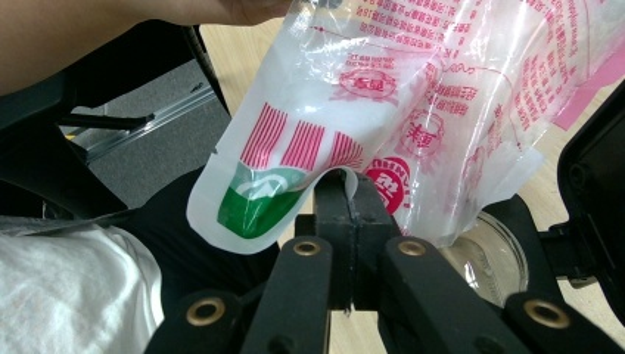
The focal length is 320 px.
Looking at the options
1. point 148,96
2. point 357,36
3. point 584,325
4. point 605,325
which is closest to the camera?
point 584,325

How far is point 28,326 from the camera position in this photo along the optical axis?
0.736ft

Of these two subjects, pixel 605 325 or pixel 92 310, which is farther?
pixel 92 310

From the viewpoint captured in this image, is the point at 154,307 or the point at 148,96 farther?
the point at 148,96

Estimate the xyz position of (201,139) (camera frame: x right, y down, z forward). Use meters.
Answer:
(-0.428, -0.150, 1.243)

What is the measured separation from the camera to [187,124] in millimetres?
1300

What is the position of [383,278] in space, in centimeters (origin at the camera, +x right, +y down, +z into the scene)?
(1.8, 2.4, 7.8)

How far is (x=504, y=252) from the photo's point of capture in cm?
14.2

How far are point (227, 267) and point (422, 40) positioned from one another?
0.321m

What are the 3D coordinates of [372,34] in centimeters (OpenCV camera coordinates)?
(2.5, -5.9, 13.1)

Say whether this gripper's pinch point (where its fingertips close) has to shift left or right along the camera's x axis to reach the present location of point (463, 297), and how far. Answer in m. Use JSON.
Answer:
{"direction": "right", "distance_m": 0.019}

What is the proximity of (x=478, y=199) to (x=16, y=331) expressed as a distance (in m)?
0.305

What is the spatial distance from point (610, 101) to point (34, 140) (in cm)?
53.3

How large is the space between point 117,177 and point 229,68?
112.1 centimetres

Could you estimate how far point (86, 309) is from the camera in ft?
0.818

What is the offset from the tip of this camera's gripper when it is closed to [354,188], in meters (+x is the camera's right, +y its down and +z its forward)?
(0.005, -0.005, -0.011)

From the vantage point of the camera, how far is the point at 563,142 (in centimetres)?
23.5

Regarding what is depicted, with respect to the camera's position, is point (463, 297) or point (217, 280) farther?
point (217, 280)

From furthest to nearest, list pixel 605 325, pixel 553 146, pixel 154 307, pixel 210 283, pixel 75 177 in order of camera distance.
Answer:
pixel 75 177
pixel 210 283
pixel 154 307
pixel 553 146
pixel 605 325

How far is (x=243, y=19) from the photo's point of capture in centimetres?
16.6

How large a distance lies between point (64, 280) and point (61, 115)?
0.789ft

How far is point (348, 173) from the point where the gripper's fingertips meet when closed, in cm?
1.1

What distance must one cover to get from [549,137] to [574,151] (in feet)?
0.452

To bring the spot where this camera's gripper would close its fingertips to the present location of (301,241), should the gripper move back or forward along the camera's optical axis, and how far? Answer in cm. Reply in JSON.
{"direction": "back", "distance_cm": 3.6}

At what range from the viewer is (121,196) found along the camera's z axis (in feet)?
3.990

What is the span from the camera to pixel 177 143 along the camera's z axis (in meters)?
1.268

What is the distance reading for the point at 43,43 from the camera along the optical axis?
0.229 m
